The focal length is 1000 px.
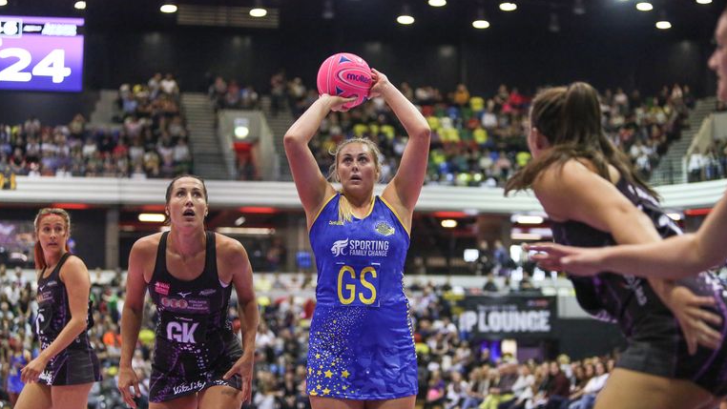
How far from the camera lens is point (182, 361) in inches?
219

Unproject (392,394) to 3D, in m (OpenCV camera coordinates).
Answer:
(0.14, 0.94, 4.98)

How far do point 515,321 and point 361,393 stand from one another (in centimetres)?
1673

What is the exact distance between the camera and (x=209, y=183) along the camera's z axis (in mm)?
28261

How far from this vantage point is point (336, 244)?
5.05 m

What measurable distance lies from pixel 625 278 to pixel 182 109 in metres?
28.9

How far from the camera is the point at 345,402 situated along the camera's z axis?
4969 mm

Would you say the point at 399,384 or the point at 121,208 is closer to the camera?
the point at 399,384

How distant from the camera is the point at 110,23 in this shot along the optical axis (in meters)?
33.9

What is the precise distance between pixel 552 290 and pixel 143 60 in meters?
17.8

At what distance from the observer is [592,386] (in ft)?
43.4

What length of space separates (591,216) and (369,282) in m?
2.00

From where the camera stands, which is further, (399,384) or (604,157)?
(399,384)

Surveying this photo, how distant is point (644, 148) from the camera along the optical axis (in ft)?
99.0

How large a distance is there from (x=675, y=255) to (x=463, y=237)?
1106 inches

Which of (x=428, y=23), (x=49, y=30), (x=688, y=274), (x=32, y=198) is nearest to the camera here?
(x=688, y=274)

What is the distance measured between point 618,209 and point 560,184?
0.21 metres

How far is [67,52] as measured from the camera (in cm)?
2027

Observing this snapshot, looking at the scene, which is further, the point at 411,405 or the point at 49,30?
the point at 49,30

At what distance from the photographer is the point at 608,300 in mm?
3356

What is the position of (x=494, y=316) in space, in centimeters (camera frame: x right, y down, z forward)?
(275, 236, 2107)

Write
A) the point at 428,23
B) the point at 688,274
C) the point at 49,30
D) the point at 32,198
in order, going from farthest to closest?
the point at 428,23 → the point at 32,198 → the point at 49,30 → the point at 688,274

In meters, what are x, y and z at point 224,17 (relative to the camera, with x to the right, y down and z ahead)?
(-4.85, -6.53, 35.02)
